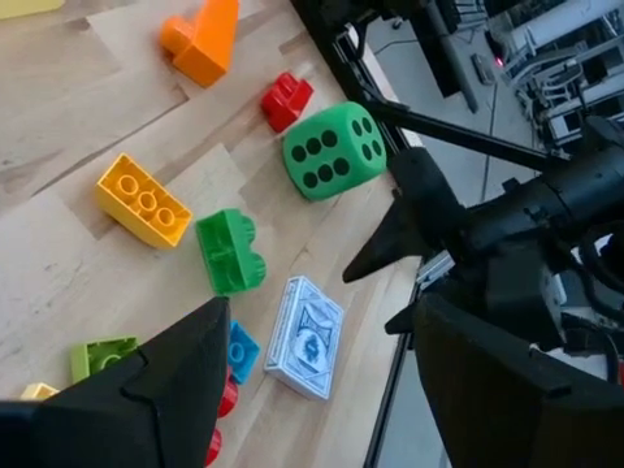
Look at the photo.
Relative to the camera, the red block located at (286, 99) sits at a depth of 16.9 in.
The estimated depth of the green dotted die located at (334, 151) from the camera is 16.0 in.
From the green dotted die located at (334, 151) to the yellow block located at (142, 202) it is 7.7 in.
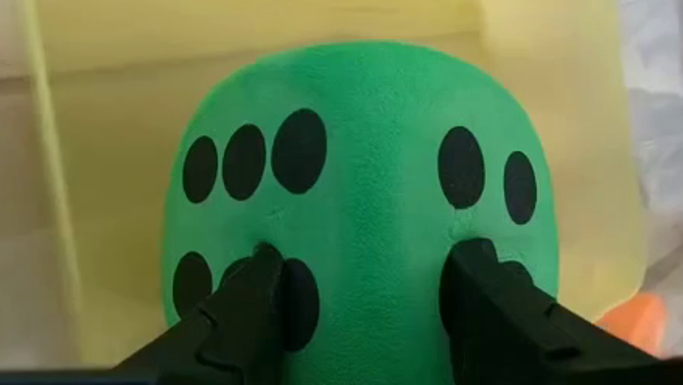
Relative to the camera, the surface at (385, 109) sits at a depth of 3.8 in.
The estimated depth of the surface at (226, 300) from the camera is 3.0 in.
From the surface at (226, 300) to the surface at (658, 242) it is 17.2 in.
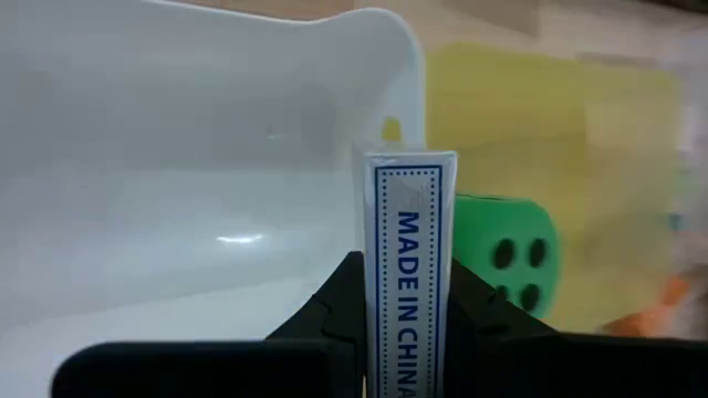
Relative to the camera, the surface at (247, 102) sits at a depth of 7.6 in.
The estimated depth of the surface at (466, 91) from the camera is 10.4 in.
From the card located at (408, 265) to the surface at (508, 280) it is 5.4 in.
